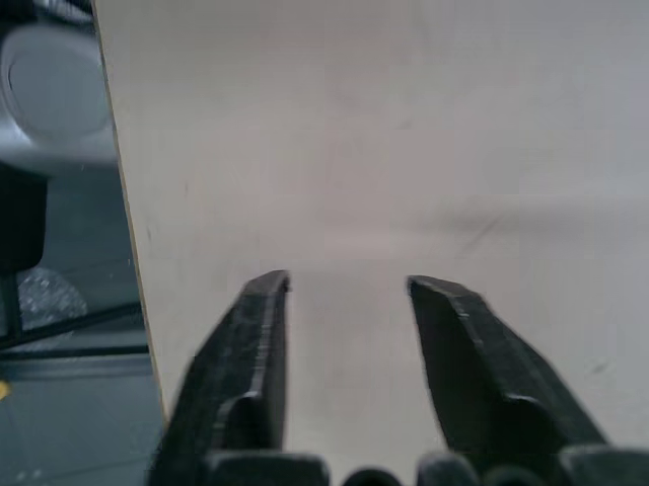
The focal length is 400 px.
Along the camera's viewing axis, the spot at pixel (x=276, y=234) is 13.0 centimetres out.
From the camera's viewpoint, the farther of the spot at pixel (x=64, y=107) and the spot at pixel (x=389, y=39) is the spot at pixel (x=64, y=107).
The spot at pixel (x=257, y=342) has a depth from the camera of 6.7 centimetres.
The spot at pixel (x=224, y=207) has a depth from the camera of 12.6 centimetres.
